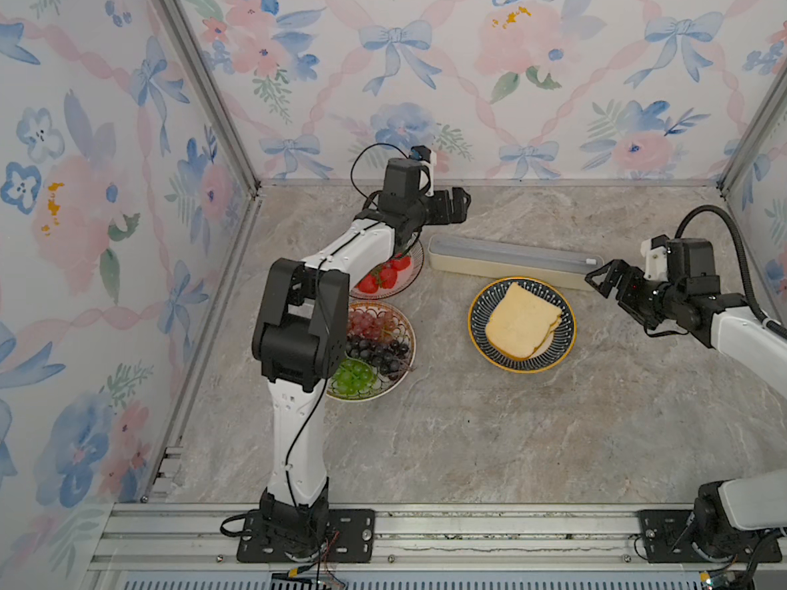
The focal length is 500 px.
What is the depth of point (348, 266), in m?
0.62
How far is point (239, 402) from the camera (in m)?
0.89
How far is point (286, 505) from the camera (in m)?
0.65
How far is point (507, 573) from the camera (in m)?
0.74
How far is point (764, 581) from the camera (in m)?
0.73
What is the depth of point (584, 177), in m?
1.26
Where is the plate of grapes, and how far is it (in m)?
(384, 343), 0.929 m
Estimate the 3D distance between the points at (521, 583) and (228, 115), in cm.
105.1
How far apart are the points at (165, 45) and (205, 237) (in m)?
0.39
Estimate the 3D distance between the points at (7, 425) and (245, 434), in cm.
33.9
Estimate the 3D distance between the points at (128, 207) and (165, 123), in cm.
18.3
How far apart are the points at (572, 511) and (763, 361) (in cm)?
40.9
